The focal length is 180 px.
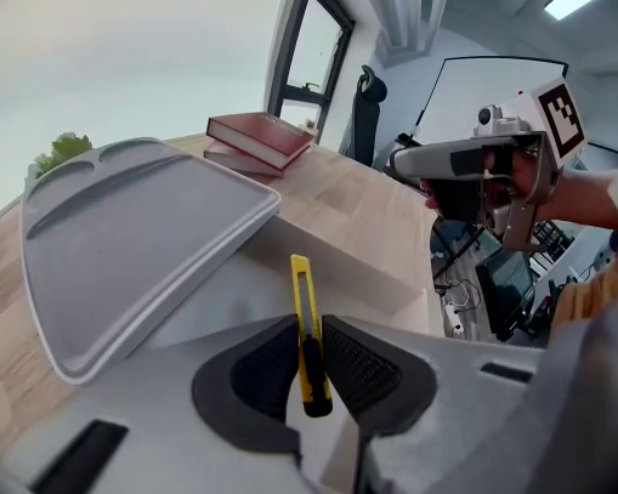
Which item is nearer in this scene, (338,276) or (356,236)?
(338,276)

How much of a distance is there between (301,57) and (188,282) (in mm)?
1614

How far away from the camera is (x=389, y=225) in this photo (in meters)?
0.345

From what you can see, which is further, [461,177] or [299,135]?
[299,135]

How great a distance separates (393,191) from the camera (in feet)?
1.598

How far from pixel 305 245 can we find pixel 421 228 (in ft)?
1.080

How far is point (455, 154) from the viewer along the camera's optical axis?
106 millimetres

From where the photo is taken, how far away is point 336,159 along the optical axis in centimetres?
54.7

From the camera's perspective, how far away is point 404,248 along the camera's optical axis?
30.5cm

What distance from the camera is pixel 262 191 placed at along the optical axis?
169 mm

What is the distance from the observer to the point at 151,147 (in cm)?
17.3

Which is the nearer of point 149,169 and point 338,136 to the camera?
point 149,169

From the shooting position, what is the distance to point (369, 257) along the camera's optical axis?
0.865 ft

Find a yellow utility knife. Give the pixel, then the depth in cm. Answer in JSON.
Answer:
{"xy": [304, 328], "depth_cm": 11.3}

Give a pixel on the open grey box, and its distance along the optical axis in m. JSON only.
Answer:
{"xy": [368, 271], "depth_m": 0.165}

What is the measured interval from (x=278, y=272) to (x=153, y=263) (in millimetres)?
115

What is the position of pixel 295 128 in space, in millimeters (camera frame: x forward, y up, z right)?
(428, 318, -35)

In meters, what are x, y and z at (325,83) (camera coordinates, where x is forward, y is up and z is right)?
(1.363, 1.575, 0.177)

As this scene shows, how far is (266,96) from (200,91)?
1.520 ft
